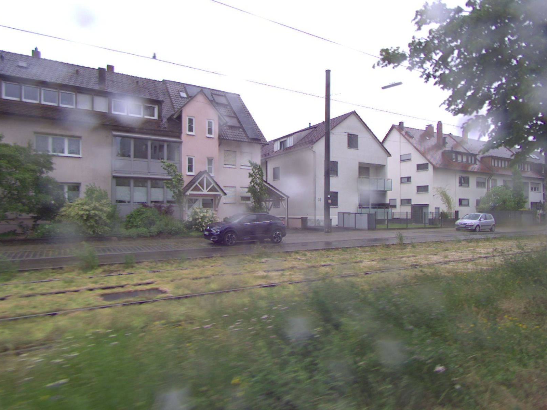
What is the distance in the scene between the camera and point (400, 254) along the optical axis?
37.3ft

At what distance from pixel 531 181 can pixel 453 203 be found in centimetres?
2042

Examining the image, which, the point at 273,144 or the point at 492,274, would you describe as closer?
the point at 492,274

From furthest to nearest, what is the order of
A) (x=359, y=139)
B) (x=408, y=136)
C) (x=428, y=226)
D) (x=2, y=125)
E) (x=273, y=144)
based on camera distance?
(x=408, y=136) → (x=273, y=144) → (x=359, y=139) → (x=428, y=226) → (x=2, y=125)

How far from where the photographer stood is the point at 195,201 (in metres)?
23.9

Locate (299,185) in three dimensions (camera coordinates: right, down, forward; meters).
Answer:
(2.48, -1.81, 32.60)

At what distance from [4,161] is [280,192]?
18874 mm

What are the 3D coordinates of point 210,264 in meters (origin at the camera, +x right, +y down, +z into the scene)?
(-1.73, 1.58, 9.13)

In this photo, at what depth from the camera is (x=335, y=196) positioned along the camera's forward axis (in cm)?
3257

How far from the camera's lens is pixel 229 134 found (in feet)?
83.8

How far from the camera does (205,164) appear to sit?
24.3m

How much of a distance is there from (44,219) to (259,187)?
44.0ft

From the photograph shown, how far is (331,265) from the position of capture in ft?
30.1

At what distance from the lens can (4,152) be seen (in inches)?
610

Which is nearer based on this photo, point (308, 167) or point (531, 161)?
point (308, 167)

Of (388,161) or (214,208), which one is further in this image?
(388,161)

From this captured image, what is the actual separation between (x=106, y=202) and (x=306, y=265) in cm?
1430

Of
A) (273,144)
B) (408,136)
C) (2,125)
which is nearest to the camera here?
(2,125)

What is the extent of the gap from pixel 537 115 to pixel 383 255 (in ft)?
21.5

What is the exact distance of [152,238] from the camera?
61.5 feet

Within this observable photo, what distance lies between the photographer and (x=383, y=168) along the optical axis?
119ft

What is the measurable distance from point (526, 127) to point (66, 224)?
18126mm

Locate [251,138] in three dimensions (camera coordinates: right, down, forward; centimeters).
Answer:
(-180, -507, 2652)
